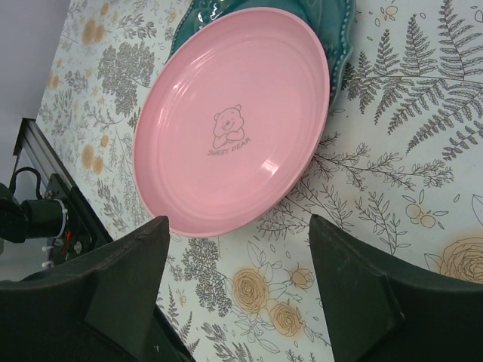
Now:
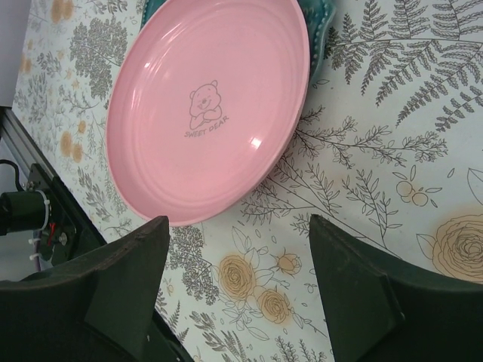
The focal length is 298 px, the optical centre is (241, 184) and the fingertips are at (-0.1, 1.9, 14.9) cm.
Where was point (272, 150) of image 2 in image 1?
[292, 171]
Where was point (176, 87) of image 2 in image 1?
[202, 108]
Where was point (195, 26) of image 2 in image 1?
[223, 55]
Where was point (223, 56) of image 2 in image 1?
[247, 84]
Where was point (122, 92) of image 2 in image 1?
[151, 111]
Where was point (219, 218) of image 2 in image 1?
[236, 233]
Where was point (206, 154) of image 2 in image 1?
[228, 172]
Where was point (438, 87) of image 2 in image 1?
[445, 121]
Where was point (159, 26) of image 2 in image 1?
[189, 53]
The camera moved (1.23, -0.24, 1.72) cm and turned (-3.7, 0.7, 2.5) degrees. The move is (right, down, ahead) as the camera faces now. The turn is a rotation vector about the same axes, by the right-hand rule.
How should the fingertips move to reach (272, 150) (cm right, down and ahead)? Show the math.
In image 1: (292, 171)
Lens distortion: small
Corrected for the turn = (292, 171) rotated by (3.7, -0.7, -2.5) degrees = (287, 150)
Shift in x = 287 − 272 = 15 px
Pixels from centre = 287 − 241 = 46 px
Depth = (focal length × move right − pixels from centre × move ahead) ÷ shift = (298 × 1.23 − 46 × 1.72) ÷ 15 = (366.54 − 79.12) ÷ 15 = 287.42 ÷ 15 = 19.2 cm
Right of the camera = (x − centre x) × depth ÷ focal length = (272 − 241) × 19.2 ÷ 298 = 2.0 cm
Down from the camera = (y − centre y) × depth ÷ focal length = (150 − 184) × 19.2 ÷ 298 = -2.2 cm
Offset = (right, down, depth) − fingertips = (2.0, -2.2, 19.2) − (-0.1, 1.9, 14.9) = (2.1, -4.1, 4.3) cm
If I closed now, would that point be between the fingertips? no
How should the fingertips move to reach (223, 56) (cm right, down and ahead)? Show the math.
In image 1: (247, 84)
Lens distortion: small
Corrected for the turn = (247, 84) rotated by (3.7, -0.7, -2.5) degrees = (239, 62)
Shift in x = 239 − 223 = 16 px
Pixels from centre = 239 − 241 = -2 px
Depth = (focal length × move right − pixels from centre × move ahead) ÷ shift = (298 × 1.23 − (-2) × 1.72) ÷ 16 = (366.54 − (-3.44)) ÷ 16 = 369.98 ÷ 16 = 23.1 cm
Right of the camera = (x − centre x) × depth ÷ focal length = (223 − 241) × 23.1 ÷ 298 = -1.4 cm
Down from the camera = (y − centre y) × depth ÷ focal length = (56 − 184) × 23.1 ÷ 298 = -9.9 cm
Offset = (right, down, depth) − fingertips = (-1.4, -9.9, 23.1) − (-0.1, 1.9, 14.9) = (-1.3, -11.8, 8.2) cm
If I closed now, would that point be between the fingertips? no
